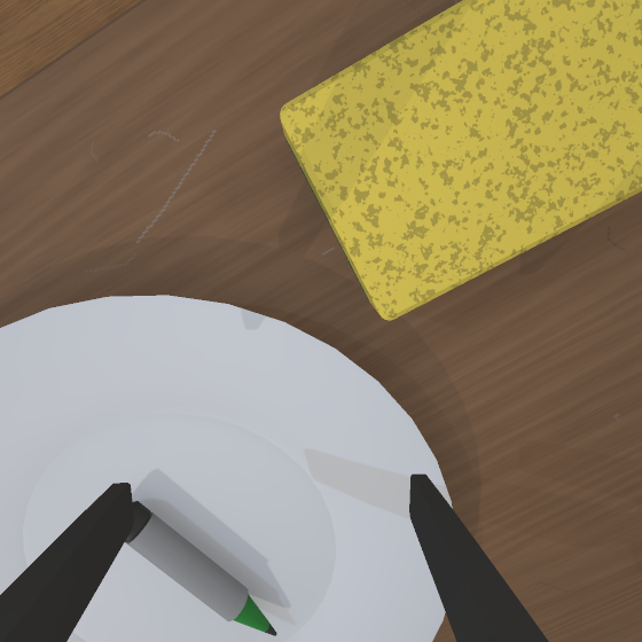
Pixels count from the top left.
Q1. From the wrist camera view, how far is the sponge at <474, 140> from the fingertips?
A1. 121 millimeters, roughly.

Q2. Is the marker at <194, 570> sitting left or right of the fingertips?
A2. Left for the marker at <194, 570>.

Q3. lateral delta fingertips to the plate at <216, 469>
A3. 28 millimeters left to line up with the plate at <216, 469>.

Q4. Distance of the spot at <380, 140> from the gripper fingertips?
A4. About 110 millimeters straight-line.

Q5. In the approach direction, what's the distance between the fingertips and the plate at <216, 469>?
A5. 48 millimeters.

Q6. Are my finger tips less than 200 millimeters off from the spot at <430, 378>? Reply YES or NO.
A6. YES

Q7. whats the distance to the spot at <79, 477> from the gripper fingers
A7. approx 101 millimeters

